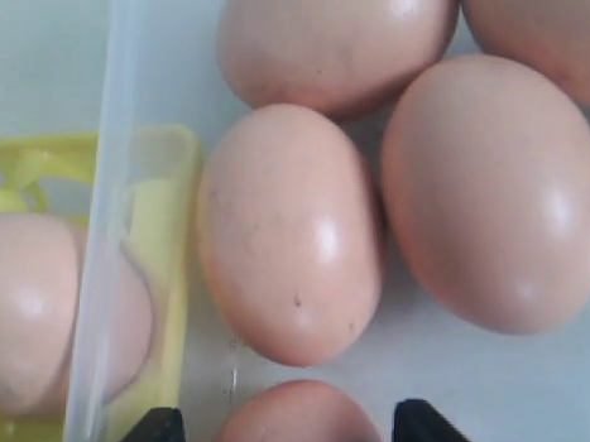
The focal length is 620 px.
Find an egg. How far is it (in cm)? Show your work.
Location: (499, 182)
Opposite edges: (498, 58), (498, 331)
Apparent size = 331 − 58 = 273 px
Physical size ≈ 5.3 cm
Depth = focal length × physical size / apparent size = 620 × 5.3 / 273 = 12.0 cm
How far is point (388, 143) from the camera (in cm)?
12.7
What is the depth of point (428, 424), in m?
0.104
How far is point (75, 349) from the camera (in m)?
0.120
